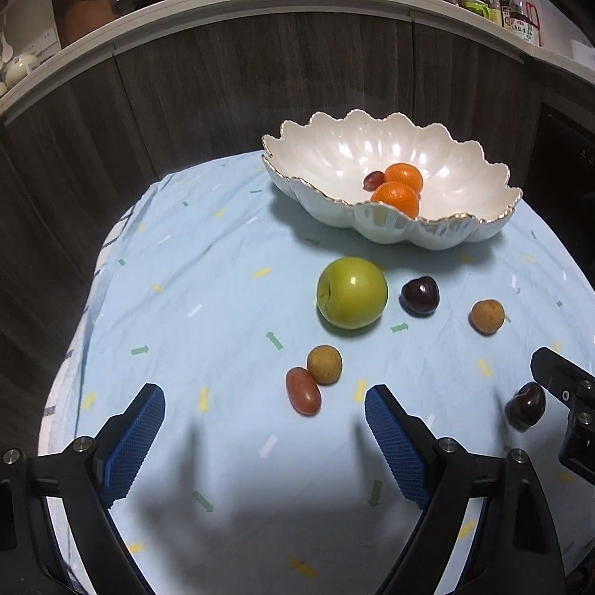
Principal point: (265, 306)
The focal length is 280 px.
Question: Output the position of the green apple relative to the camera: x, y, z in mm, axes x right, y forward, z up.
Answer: (53, 164, 7)

